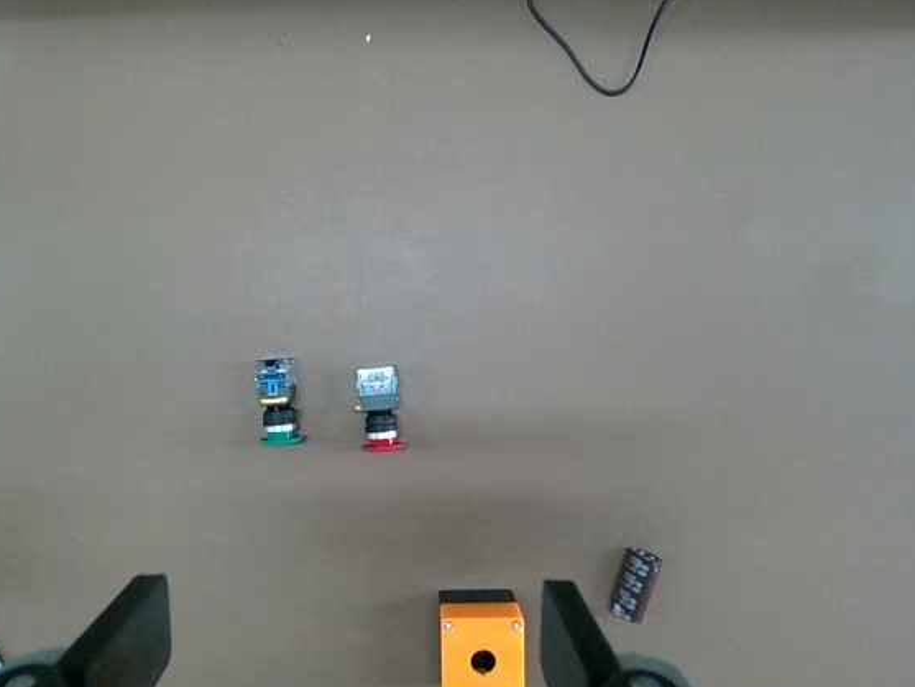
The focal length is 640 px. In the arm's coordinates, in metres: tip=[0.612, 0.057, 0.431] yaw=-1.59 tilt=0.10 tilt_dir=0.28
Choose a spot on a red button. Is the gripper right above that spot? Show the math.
Red button: pixel (381, 408)
Spot straight below the gripper: (401, 417)
Gap right in the image ≈ -0.017 m
Gap up in the image ≈ 0.011 m
Image right, in the arm's axes = (cos(yaw), sin(yaw)) = (cos(-1.59), sin(-1.59)) = (-0.019, -1.000)
Image up, in the arm's axes = (-sin(yaw), cos(yaw)) = (1.000, -0.019)
Move = gap right · image right + gap up · image up = -0.017 · (-0.019, -1.000) + 0.011 · (1.000, -0.019) = (0.011, 0.017) m
Goal = tip + move = (0.612, 0.057) + (0.011, 0.017) = (0.623, 0.074) m
Length of the move = √(0.011² + 0.017²) = 0.02025 m
Lined up (within 0.02 m)? 0.02025 ≥ 0.02, so no
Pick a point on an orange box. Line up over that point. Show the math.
Orange box: pixel (482, 650)
Spot straight below the gripper: (401, 417)
Gap right in the image ≈ 0.069 m
Gap up in the image ≈ -0.198 m
Image right, in the arm's axes = (cos(yaw), sin(yaw)) = (cos(-1.59), sin(-1.59)) = (-0.019, -1.000)
Image up, in the arm's axes = (-sin(yaw), cos(yaw)) = (1.000, -0.019)
Move = gap right · image right + gap up · image up = 0.069 · (-0.019, -1.000) + (-0.198) · (1.000, -0.019) = (-0.199, -0.065) m
Goal = tip + move = (0.612, 0.057) + (-0.199, -0.065) = (0.413, -0.008) m
Length of the move = √((-0.199)² + (-0.065)²) = 0.209 m
Lined up to begin with (within 0.02 m)? 0.209 ≥ 0.02, so no
